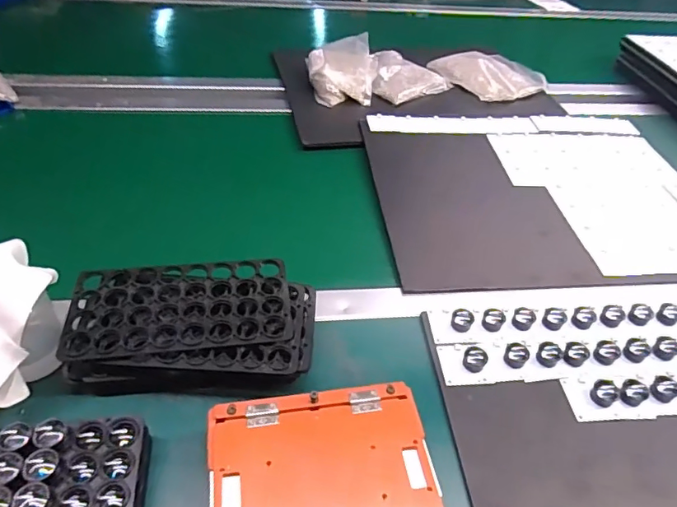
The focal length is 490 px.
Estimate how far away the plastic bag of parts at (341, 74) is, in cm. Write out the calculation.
Edges: (363, 32), (363, 106)
Physical size ≈ 13.1 cm
Size in pixels = 106 - 32 = 74 px
Depth = focal length · physical size / size in pixels = 490 · 13.1 / 74 = 86.7 cm
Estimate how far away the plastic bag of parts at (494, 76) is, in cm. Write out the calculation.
Edges: (427, 64), (547, 84)
Physical size ≈ 22.7 cm
Size in pixels = √((547 - 427)² + (84 - 64)²) = 122 px
Depth = focal length · physical size / size in pixels = 490 · 22.7 / 122 = 91.2 cm
